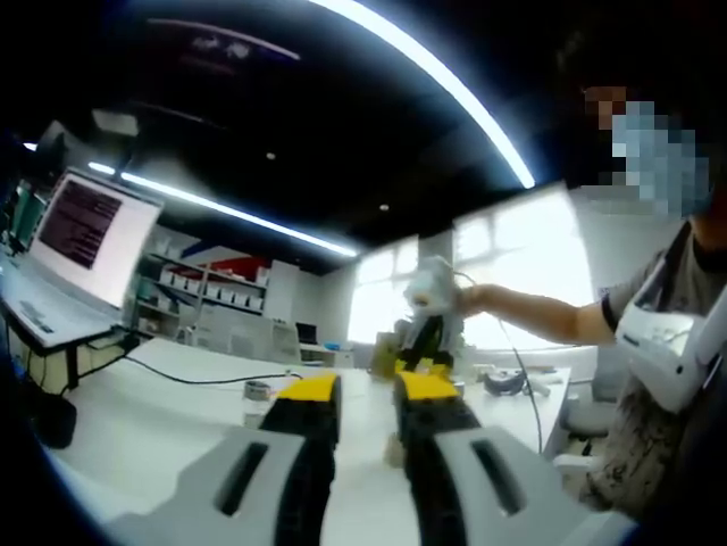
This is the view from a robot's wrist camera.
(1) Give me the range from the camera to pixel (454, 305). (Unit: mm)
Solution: Its depth is about 340 millimeters.
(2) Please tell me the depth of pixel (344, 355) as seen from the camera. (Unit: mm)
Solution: It's 3207 millimeters away.
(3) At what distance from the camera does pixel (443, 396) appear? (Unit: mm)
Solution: Roughly 78 millimeters.
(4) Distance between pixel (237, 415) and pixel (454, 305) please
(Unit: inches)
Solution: I'd say 17.2 inches.
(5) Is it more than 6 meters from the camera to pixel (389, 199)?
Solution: no
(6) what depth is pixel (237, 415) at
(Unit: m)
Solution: About 0.335 meters.
